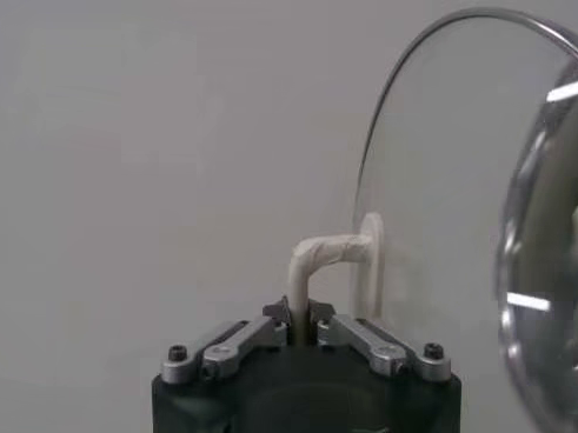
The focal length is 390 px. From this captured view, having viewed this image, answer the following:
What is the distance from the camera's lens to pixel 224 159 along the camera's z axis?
512mm

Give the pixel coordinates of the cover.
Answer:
(555,211)

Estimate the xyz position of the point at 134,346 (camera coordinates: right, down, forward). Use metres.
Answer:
(-0.213, 0.179, 0.524)

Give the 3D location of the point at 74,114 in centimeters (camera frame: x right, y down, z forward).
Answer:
(-28.9, -13.7, 50.8)

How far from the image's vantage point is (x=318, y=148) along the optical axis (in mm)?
507

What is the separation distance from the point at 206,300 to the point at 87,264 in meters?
0.171

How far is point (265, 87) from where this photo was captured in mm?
506

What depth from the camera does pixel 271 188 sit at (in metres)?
0.512

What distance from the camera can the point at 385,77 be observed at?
501 mm

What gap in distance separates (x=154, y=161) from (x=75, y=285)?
0.665 ft

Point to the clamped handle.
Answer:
(314, 261)

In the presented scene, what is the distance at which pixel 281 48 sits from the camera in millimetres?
504

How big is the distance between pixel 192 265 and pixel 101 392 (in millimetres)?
223

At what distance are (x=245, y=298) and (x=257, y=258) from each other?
57 mm

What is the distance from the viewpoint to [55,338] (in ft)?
1.710

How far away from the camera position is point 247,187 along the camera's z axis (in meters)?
0.513
